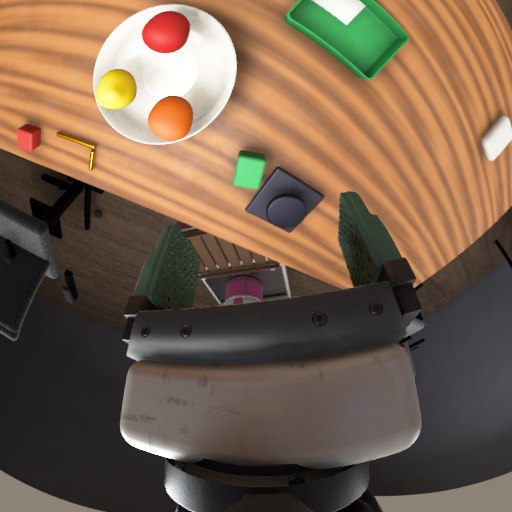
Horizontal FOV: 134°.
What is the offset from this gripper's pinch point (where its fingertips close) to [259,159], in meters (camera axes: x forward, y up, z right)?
(0.147, 0.116, 0.002)

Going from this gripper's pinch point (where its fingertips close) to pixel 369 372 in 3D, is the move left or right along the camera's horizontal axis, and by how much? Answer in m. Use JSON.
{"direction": "right", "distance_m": 0.026}

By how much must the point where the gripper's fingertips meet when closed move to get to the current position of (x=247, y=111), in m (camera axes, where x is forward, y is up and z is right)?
(0.119, 0.179, -0.015)

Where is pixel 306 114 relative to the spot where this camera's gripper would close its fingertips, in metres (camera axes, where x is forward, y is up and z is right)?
(0.120, 0.179, 0.066)

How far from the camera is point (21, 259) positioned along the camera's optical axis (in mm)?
666

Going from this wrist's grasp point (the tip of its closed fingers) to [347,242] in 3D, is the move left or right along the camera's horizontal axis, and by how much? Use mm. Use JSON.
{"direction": "right", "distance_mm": 46}

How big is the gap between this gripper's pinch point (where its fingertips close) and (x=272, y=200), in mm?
205

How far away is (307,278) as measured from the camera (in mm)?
1791

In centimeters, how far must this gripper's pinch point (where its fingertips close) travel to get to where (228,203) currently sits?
25.1

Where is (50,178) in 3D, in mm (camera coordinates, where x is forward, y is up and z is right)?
(850, 473, -1253)

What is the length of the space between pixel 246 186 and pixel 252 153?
4.9 cm

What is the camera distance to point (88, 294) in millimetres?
2055

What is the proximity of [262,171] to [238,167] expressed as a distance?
0.111ft

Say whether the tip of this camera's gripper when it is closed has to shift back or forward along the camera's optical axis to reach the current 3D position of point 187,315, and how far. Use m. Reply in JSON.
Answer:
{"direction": "back", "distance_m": 0.059}

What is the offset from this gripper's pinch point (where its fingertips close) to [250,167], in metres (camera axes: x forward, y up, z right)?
(0.154, 0.107, -0.011)

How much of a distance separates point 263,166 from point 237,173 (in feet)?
0.124

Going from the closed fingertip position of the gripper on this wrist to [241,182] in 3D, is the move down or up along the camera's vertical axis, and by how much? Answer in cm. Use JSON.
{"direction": "up", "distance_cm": 9.1}

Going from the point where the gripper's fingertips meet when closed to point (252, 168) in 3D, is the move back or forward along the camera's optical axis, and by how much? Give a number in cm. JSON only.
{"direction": "forward", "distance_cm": 15.5}

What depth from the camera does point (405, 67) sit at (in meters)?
0.172

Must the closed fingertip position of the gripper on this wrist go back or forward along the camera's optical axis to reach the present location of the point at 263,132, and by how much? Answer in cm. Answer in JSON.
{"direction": "forward", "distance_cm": 14.2}
